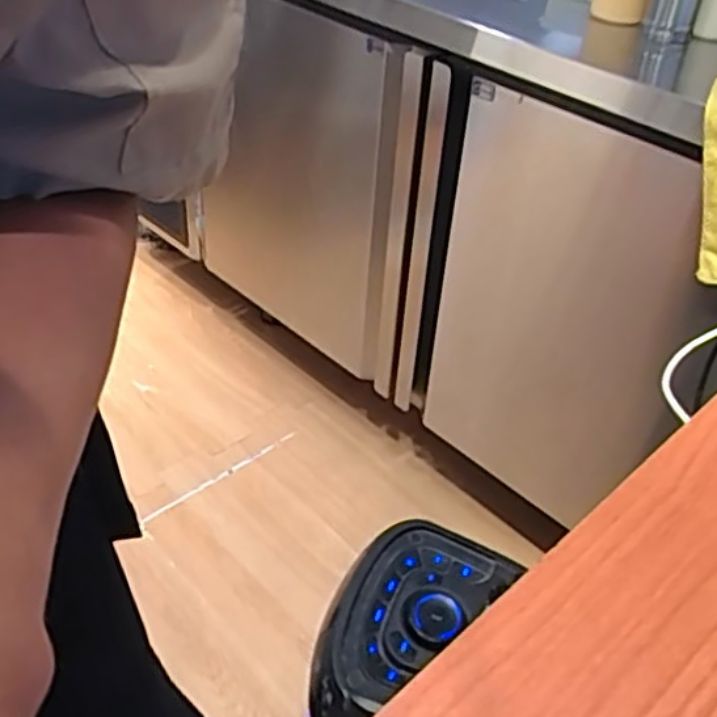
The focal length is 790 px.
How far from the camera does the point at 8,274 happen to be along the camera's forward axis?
0.811ft

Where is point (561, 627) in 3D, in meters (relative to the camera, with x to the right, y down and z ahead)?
(0.057, 0.075, 0.223)

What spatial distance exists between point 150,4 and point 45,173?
6.9 centimetres

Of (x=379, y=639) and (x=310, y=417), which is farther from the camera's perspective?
(x=310, y=417)

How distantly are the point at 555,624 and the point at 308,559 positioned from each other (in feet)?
3.73

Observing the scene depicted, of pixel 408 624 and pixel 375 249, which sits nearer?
pixel 408 624

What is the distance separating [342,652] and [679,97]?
0.76m

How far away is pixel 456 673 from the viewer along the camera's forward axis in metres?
0.21

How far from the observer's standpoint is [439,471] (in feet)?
5.00

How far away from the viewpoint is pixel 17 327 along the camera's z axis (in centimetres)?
23.2

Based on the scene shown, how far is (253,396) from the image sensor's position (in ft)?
5.41

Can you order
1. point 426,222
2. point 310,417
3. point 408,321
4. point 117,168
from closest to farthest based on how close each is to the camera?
point 117,168 < point 426,222 < point 408,321 < point 310,417

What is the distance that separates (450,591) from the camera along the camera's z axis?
0.73m

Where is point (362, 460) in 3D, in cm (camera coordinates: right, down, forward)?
(0.9, 19.6, 153.1)

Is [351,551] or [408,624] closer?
[408,624]

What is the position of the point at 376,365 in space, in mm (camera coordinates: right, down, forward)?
(33, 11, 1369)

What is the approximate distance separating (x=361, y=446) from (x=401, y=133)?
66.9 cm

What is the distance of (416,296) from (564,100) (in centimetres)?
41.3

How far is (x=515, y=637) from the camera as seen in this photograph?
21.9 centimetres

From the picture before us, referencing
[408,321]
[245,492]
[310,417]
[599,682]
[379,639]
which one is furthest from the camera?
[310,417]

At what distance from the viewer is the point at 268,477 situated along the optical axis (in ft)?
4.86

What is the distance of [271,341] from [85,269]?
1.52 meters

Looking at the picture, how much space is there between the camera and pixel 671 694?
209mm
